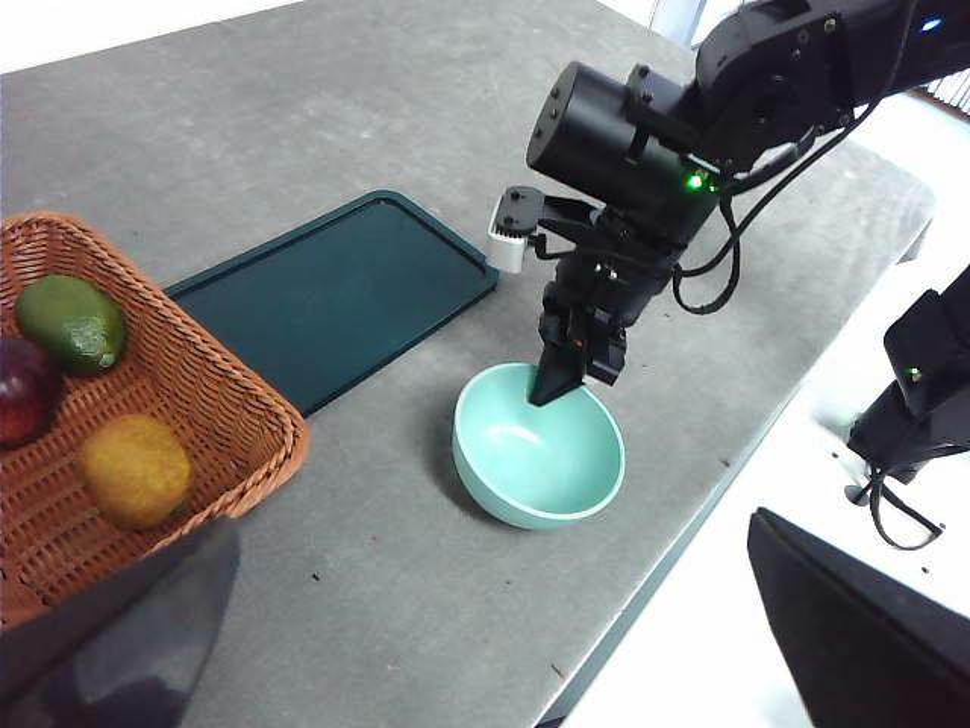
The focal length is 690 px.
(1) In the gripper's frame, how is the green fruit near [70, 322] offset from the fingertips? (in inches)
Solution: Using the gripper's own axes, the move from the fingertips to the green fruit near [70, 322] is 10.8 inches to the left, 2.3 inches down and 12.6 inches forward.
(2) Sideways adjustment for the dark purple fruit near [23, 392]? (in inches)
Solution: Roughly 11.1 inches to the left.
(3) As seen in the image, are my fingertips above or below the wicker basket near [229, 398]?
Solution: The fingertips appear below the wicker basket near [229, 398] in the image.
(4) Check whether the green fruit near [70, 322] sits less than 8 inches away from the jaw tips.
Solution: No
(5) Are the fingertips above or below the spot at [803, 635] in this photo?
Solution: In the photo, the fingertips are above the spot at [803, 635].
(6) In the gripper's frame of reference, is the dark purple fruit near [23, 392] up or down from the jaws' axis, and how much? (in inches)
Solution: The up/down move of the end effector in its own frame that lines it up with the dark purple fruit near [23, 392] is 3.5 inches down.
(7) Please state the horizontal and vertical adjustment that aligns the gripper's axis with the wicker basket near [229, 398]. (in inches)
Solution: Aligning the claw with the wicker basket near [229, 398] in gripper coordinates takes 6.8 inches to the left and 4.1 inches down.
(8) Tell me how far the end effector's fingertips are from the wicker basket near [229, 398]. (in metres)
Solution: The fingertips are 0.363 metres from the wicker basket near [229, 398].
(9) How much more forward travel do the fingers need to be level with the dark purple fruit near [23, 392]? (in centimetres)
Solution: That'd be 27.4 centimetres.
